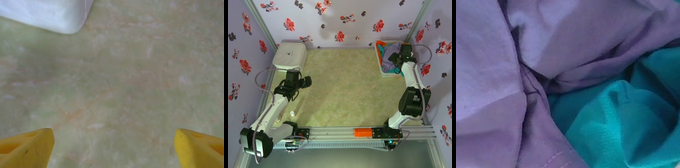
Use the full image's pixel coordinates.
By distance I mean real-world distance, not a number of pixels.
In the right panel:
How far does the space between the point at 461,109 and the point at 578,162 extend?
71 mm

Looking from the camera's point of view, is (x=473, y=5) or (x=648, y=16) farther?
(x=648, y=16)

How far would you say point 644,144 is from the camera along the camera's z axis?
0.140 metres

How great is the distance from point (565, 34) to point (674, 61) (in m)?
0.057

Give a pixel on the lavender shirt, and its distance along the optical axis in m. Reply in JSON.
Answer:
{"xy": [457, 48], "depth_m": 0.165}

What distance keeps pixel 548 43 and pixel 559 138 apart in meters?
0.049

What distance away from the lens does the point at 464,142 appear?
0.592 ft

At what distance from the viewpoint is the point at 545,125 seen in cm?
16.8

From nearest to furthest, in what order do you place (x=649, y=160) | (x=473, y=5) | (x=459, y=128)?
(x=649, y=160)
(x=473, y=5)
(x=459, y=128)

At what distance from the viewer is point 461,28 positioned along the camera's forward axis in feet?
0.532

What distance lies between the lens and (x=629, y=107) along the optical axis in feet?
0.490

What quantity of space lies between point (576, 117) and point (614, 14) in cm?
5.9

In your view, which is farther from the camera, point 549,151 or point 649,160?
point 549,151

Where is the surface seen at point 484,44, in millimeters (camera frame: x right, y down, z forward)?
(-43, -21, 165)

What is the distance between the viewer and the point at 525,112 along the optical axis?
174 mm

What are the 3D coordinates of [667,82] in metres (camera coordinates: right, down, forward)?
(0.050, -0.001, 0.171)

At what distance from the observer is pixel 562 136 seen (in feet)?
0.536

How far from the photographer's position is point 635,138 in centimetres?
14.2
